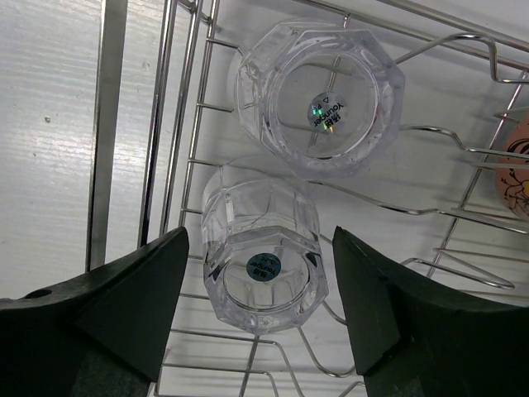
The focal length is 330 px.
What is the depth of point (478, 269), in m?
0.262
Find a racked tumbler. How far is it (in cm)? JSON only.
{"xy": [263, 266], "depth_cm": 12.1}
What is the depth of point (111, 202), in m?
0.203
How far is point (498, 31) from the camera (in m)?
0.192
